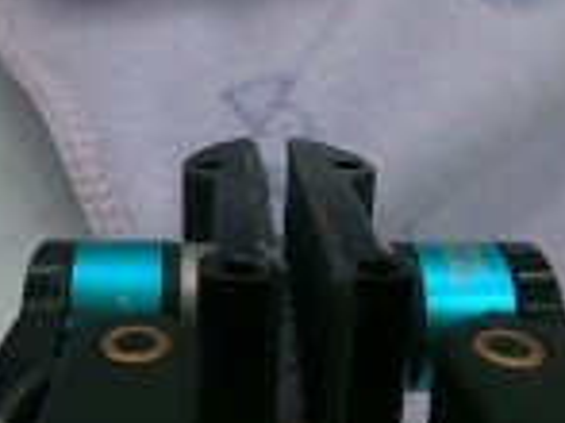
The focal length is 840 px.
Depth check: is the surface at column 147, row 413 in front of the towel at column 524, row 1 from the camera's point of view? yes
Depth check: is the surface at column 17, row 286 in front of the surface at column 98, row 248 from the camera's point of view? no
Depth check: is the surface at column 555, row 44 in front of the surface at column 547, row 367 from the camera's point of view? no
Could you estimate how far the surface at column 455, row 413 is from the camera? 7.2 cm from the camera.
What distance is the surface at column 224, row 298 from the camera at? That's 7.9 cm.
What distance is there between the towel at column 524, row 1 and the surface at column 555, row 44? Around 1.0 cm.
From the surface at column 98, row 248, how far is the surface at column 455, row 413? roughly 3.8 cm
